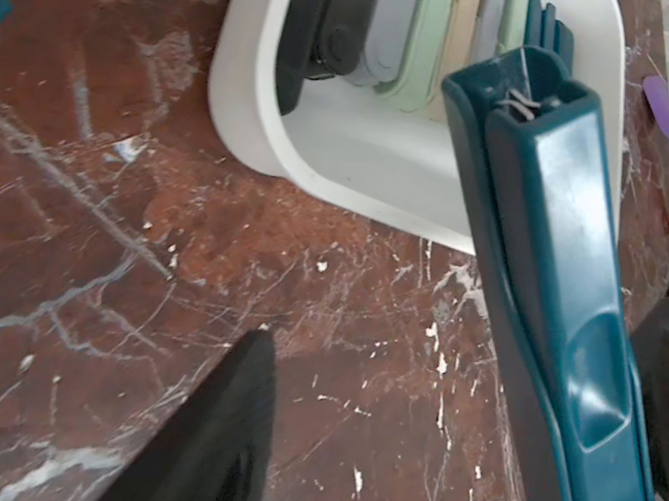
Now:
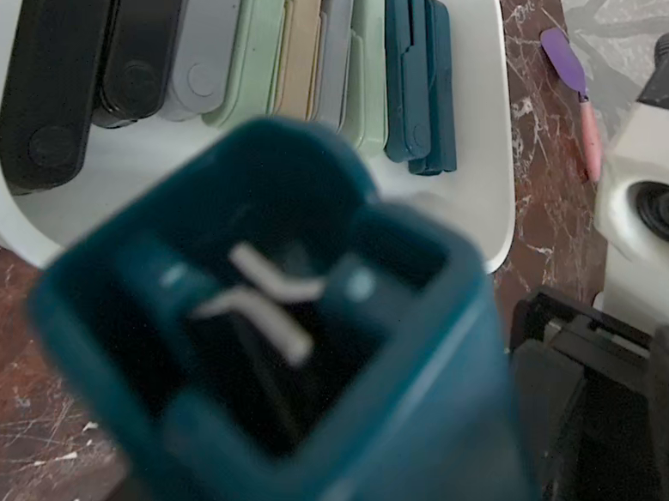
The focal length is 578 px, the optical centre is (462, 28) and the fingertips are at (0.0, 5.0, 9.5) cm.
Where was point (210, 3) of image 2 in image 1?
out of view
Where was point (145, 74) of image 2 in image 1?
[348, 37]
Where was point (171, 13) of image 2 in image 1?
out of view
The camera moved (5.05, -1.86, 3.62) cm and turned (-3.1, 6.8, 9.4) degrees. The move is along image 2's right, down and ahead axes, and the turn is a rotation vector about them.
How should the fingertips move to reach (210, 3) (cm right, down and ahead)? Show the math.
Same point in image 1: out of view, so can't triangulate
Depth ≈ 31.6 cm
Right of the camera = (x - centre x) * depth / focal length = (210 - 462) * 31.6 / 578 = -13.8 cm
Down from the camera = (y - centre y) * depth / focal length = (3 - 28) * 31.6 / 578 = -1.4 cm
From the fingertips = (right, down, depth) - fingertips = (-13.8, -1.4, 31.6) - (0.0, 5.0, 9.5) = (-13.8, -6.4, 22.1) cm
Is that point where the fingertips would close? no
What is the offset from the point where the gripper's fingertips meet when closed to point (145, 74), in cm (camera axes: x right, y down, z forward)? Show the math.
Same point in image 1: (348, 37)
Lens distortion: small
With the camera's turn undone = (348, 37) rotated by (3.1, -6.8, -9.4) degrees = (276, 30)
Disparity in x = 276 - 145 = 131 px
Pixels from centre = 276 - 462 = -186 px
Depth = (focal length * move right - pixels from centre * move ahead) / disparity = (578 * 5.05 - (-186) * 3.62) / 131 = (2918.9 - (-673.32)) / 131 = 3592.22 / 131 = 27.4 cm
Right of the camera ≈ -15.1 cm
Down from the camera ≈ 2.0 cm
From the fingertips = (right, down, depth) - fingertips = (-15.1, 2.0, 27.4) - (0.0, 5.0, 9.5) = (-15.1, -3.0, 17.9) cm
Is that point where the fingertips would close? no
